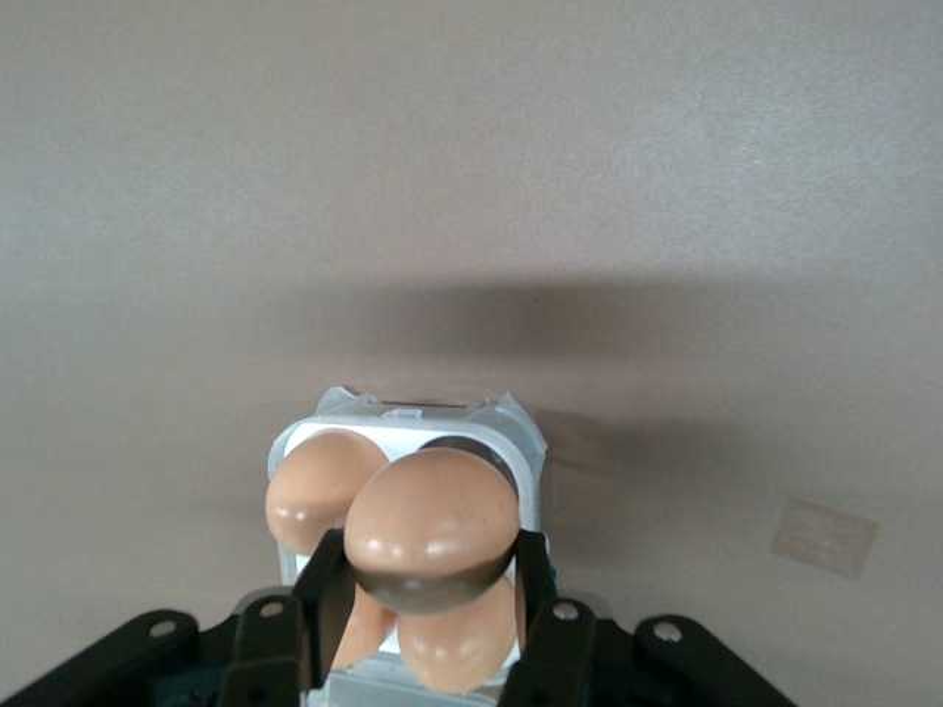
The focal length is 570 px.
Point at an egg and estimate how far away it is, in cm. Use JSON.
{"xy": [433, 523], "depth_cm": 13.5}
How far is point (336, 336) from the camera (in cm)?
23.9
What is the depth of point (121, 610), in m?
0.310
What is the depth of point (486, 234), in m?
0.213
